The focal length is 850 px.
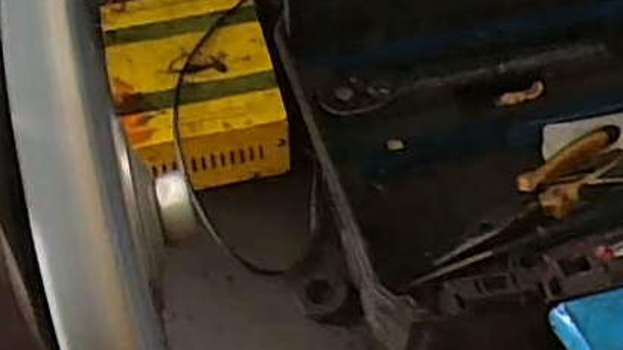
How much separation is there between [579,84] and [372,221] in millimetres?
224

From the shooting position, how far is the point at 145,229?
210 millimetres

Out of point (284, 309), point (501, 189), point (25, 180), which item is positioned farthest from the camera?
point (501, 189)

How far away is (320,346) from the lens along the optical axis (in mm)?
643

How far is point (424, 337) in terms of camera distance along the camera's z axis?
0.604 metres

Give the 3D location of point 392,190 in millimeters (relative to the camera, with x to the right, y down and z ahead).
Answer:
(66, 13, 708)

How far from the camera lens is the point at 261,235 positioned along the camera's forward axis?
692 mm

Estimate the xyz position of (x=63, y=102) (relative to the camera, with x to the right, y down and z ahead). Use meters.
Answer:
(-0.048, -0.014, 0.161)

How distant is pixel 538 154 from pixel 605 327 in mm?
212

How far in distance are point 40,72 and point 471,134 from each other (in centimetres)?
60.2

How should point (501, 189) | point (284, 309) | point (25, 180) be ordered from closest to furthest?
point (25, 180) → point (284, 309) → point (501, 189)

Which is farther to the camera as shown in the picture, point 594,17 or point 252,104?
point 594,17

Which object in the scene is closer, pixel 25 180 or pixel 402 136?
pixel 25 180

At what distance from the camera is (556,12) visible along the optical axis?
2.490ft

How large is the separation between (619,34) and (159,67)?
39.8 centimetres

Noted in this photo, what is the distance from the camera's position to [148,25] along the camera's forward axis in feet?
2.429

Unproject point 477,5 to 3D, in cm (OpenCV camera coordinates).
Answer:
(14.3, -14.7, 75.3)

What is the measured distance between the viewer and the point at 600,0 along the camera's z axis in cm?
76.1

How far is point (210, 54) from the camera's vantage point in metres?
0.718

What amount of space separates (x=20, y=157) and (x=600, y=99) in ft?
2.230

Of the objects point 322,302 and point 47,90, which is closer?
point 47,90

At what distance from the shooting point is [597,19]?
76.2 centimetres

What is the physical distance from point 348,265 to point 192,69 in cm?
20.9
